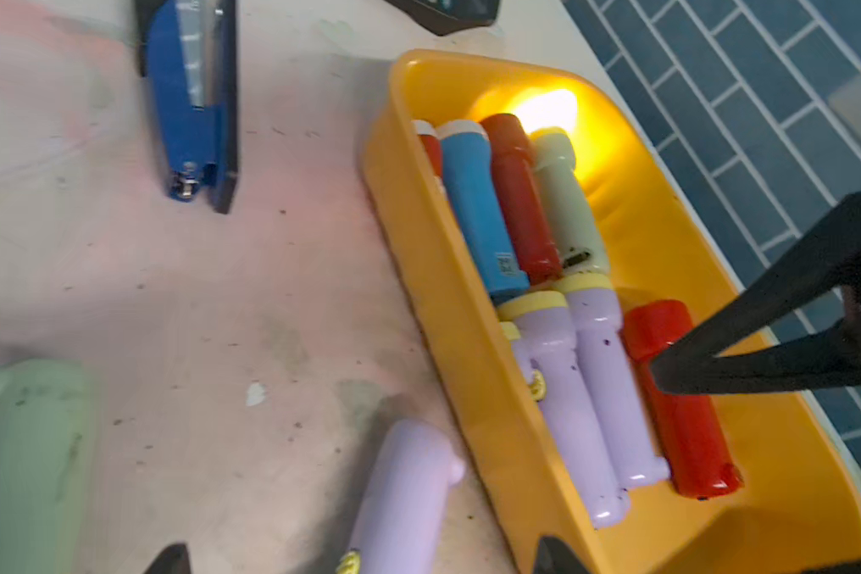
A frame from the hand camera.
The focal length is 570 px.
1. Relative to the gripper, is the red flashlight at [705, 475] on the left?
no
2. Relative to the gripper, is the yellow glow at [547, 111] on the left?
no
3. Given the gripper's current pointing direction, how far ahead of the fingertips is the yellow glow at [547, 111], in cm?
37.3 centimeters
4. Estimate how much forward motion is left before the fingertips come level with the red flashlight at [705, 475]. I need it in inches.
7.5 inches
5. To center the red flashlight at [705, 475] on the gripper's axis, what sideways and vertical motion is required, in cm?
21.5 centimeters right; 20.4 centimeters down
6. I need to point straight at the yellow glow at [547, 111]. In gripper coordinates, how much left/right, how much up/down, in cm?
14.5 centimeters right; 4.1 centimeters down
